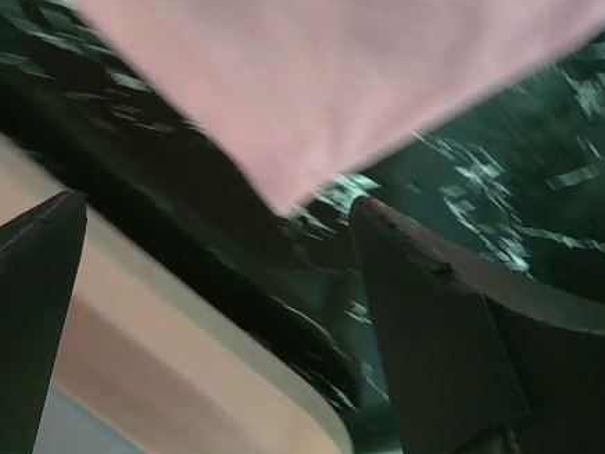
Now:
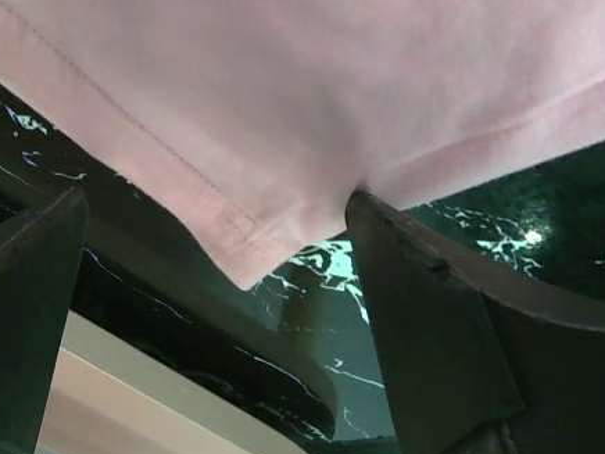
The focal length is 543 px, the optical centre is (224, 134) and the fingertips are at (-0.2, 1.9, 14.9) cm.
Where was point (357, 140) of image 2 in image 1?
[365, 83]
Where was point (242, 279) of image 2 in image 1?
[278, 207]
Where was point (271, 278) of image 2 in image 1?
[303, 216]
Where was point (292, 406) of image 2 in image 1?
[320, 363]
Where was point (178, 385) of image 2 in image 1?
[233, 335]
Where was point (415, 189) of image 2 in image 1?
[404, 121]
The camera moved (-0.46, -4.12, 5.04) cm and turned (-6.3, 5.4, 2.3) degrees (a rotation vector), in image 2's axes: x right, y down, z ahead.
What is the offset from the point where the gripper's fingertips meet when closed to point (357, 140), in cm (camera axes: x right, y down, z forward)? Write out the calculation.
Match in image 1: (365, 83)
Lens distortion: small
With the camera's turn undone = (365, 83) rotated by (6.3, -5.4, -2.3) degrees = (310, 19)
Parallax in y = 19 − 140 = -121 px
Pixels from centre = 19 − 134 = -115 px
Depth = (focal length × move down − pixels from centre × move ahead) ÷ parallax = (543 × (-4.12) − (-115) × 5.04) ÷ (-121) = (-2237.16 − (-579.6)) ÷ (-121) = -1657.56 ÷ (-121) = 13.7 cm
Right of the camera = (x − centre x) × depth ÷ focal length = (357 − 224) × 13.7 ÷ 543 = 3.4 cm
Down from the camera = (y − centre y) × depth ÷ focal length = (140 − 134) × 13.7 ÷ 543 = 0.2 cm
From the fingertips = (right, down, depth) − fingertips = (3.4, 0.2, 13.7) − (-0.2, 1.9, 14.9) = (3.6, -1.7, -1.2) cm
Would the fingertips close on that exact spot? no
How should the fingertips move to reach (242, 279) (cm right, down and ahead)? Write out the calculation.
Match in image 1: (278, 207)
Lens distortion: small
With the camera's turn undone = (278, 207) rotated by (6.3, -5.4, -2.3) degrees = (228, 145)
Parallax in y = 145 − 279 = -134 px
Pixels from centre = 145 − 134 = 11 px
Depth = (focal length × move down − pixels from centre × move ahead) ÷ parallax = (543 × (-4.12) − 11 × 5.04) ÷ (-134) = (-2237.16 − 55.44) ÷ (-134) = -2292.6 ÷ (-134) = 17.1 cm
Right of the camera = (x − centre x) × depth ÷ focal length = (242 − 224) × 17.1 ÷ 543 = 0.6 cm
Down from the camera = (y − centre y) × depth ÷ focal length = (279 − 134) × 17.1 ÷ 543 = 4.6 cm
From the fingertips = (right, down, depth) − fingertips = (0.6, 4.6, 17.1) − (-0.2, 1.9, 14.9) = (0.8, 2.7, 2.2) cm
Would the fingertips close on that exact spot? no
